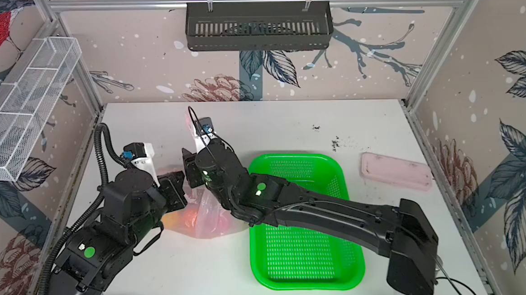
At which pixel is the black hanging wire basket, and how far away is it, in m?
(205, 31), 0.963 m
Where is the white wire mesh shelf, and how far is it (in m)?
(41, 78), 0.889 m
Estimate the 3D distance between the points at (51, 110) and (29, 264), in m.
0.426
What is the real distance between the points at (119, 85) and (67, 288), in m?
0.908
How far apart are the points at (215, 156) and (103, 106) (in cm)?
87.4
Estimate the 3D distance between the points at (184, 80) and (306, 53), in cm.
45.4
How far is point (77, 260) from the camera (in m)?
0.463
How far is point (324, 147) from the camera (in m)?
1.116
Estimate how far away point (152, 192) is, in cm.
50.2
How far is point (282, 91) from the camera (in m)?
1.261
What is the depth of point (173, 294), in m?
0.840
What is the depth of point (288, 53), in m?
1.150
